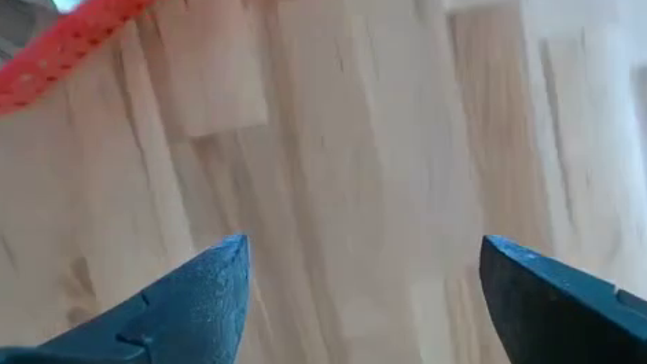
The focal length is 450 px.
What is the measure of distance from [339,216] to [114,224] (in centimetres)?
9.6

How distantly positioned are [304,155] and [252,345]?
0.087 meters

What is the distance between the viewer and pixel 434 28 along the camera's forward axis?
0.662 feet

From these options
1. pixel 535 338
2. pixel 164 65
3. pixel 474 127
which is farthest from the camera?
pixel 474 127

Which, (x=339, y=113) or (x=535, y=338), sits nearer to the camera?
(x=535, y=338)

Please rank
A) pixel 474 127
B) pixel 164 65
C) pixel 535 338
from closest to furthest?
pixel 535 338 < pixel 164 65 < pixel 474 127

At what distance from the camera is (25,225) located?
18.2 centimetres

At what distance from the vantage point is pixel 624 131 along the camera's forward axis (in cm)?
22.0

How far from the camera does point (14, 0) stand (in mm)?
162

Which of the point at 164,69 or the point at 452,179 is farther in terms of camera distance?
the point at 452,179

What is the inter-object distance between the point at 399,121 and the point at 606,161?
10.9 centimetres

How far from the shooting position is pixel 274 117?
19.4cm

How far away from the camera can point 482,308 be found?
0.709 feet

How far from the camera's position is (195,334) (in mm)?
74

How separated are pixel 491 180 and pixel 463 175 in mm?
14

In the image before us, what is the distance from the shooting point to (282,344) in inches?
7.97

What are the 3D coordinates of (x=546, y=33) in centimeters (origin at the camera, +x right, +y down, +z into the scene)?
(10.6, -7.1, 21.0)

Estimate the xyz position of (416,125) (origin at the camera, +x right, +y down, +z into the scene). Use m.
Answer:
(0.043, -0.026, 0.204)

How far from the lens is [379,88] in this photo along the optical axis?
0.200m

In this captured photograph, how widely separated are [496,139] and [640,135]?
0.079 m

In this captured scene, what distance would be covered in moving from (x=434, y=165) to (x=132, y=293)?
14.4 centimetres

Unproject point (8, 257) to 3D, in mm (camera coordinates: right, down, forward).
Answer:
(-128, 31, 182)

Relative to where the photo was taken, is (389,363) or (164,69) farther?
(389,363)
